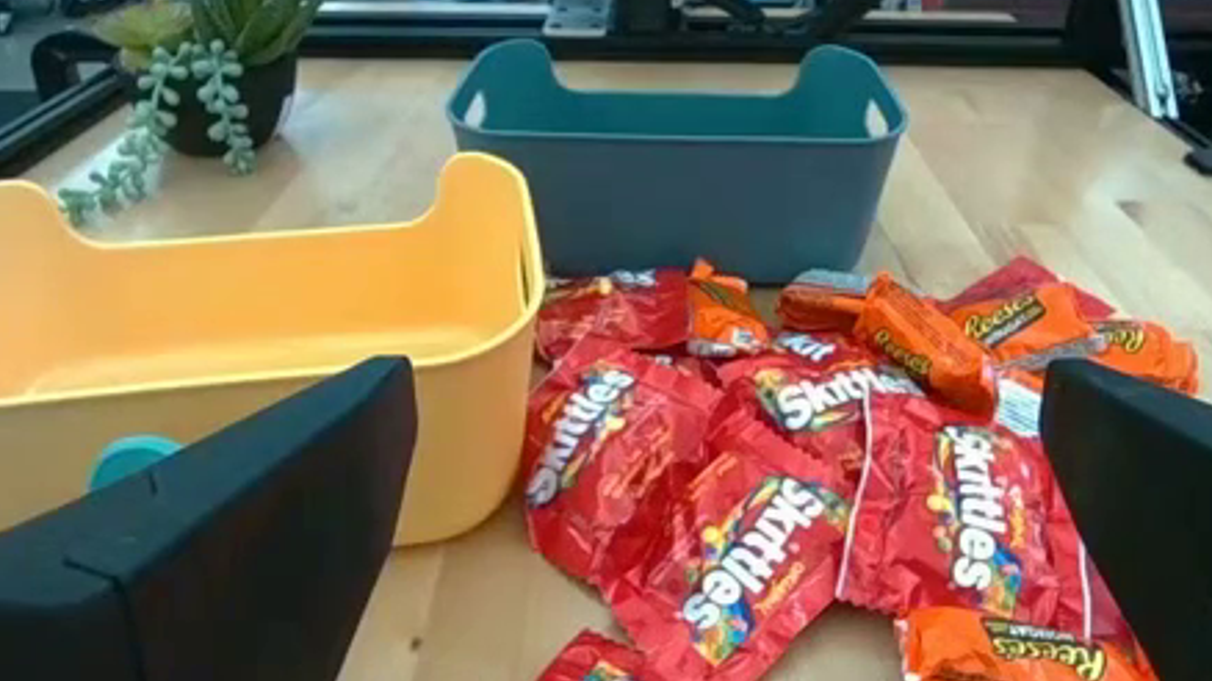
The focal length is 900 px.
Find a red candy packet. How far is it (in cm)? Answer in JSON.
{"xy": [726, 591], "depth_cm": 25.3}
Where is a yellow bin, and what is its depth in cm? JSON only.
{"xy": [6, 344], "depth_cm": 32.2}
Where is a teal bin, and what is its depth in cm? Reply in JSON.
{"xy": [731, 178], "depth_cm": 37.4}
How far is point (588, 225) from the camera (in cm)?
39.4
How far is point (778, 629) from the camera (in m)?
0.245
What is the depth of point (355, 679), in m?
0.237
